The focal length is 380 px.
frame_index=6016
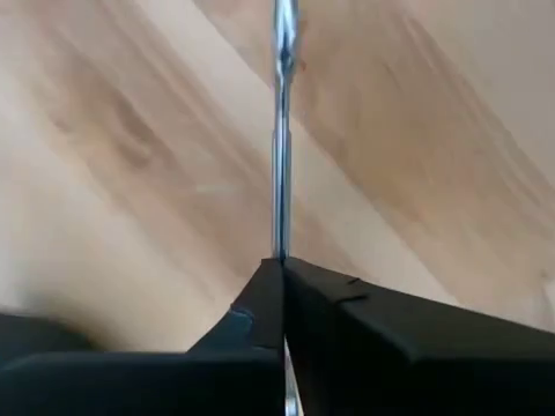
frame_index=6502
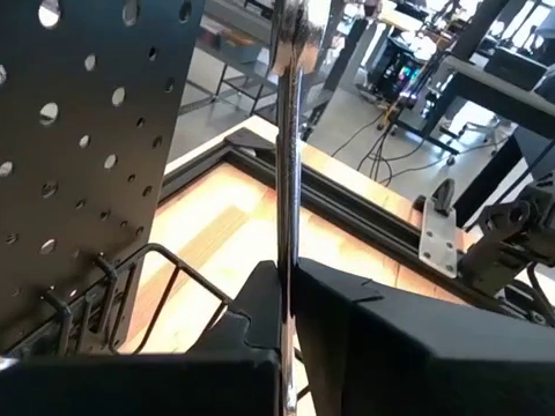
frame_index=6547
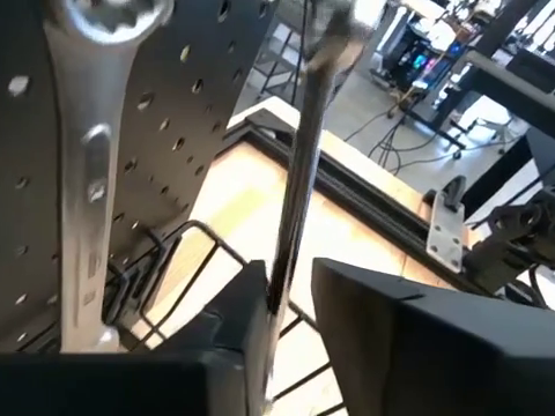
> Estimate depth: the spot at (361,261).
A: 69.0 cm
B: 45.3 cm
B
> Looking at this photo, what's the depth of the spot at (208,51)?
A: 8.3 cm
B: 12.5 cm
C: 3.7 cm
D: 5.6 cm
B
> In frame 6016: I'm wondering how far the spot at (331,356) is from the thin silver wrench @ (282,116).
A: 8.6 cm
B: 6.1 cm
A
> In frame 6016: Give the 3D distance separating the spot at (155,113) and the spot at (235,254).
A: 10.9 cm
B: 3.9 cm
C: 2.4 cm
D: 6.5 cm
D
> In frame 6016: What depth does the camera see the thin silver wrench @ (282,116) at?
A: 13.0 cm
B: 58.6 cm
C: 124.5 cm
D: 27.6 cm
A
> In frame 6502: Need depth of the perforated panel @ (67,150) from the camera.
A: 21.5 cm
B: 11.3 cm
B
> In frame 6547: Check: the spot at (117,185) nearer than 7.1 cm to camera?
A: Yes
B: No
B
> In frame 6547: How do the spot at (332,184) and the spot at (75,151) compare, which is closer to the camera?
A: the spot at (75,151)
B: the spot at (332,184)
A
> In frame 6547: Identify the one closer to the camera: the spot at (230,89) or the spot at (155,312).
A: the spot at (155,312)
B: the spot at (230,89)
B
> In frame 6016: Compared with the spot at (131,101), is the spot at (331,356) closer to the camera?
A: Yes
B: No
A
